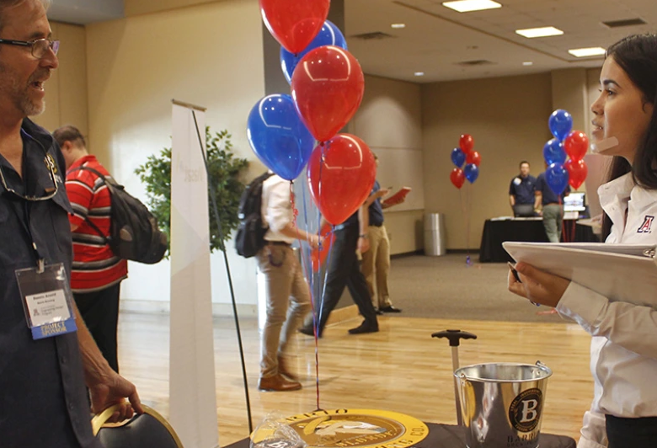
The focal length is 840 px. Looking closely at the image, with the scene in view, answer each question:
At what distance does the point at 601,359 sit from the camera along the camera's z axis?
153 centimetres

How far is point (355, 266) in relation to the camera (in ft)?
23.4

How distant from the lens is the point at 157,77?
914 cm

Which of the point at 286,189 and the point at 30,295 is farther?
the point at 286,189

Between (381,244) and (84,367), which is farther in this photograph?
(381,244)

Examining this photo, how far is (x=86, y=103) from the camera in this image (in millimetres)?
9707

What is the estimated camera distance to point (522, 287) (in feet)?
5.17

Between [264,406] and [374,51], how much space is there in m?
8.45

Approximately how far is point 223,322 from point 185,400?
16.9 ft

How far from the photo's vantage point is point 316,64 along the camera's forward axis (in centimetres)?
408

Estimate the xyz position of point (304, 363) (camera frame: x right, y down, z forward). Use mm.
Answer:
(-182, 1053, 6339)

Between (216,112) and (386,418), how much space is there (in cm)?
682

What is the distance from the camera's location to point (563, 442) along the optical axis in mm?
1922

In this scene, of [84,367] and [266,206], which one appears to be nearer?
[84,367]

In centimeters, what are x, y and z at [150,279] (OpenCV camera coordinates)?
(-198, 61, 932)

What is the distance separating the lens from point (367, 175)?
4307mm

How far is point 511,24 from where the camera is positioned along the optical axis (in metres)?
10.8

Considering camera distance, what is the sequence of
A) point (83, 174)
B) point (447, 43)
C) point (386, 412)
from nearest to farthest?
1. point (386, 412)
2. point (83, 174)
3. point (447, 43)

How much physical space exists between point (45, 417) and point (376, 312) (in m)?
7.33

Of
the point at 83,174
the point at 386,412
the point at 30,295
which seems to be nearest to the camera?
the point at 30,295

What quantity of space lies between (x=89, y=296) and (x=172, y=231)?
850mm

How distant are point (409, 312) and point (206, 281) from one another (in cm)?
540

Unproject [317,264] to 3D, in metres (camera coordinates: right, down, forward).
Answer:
(-0.06, 0.25, 5.05)
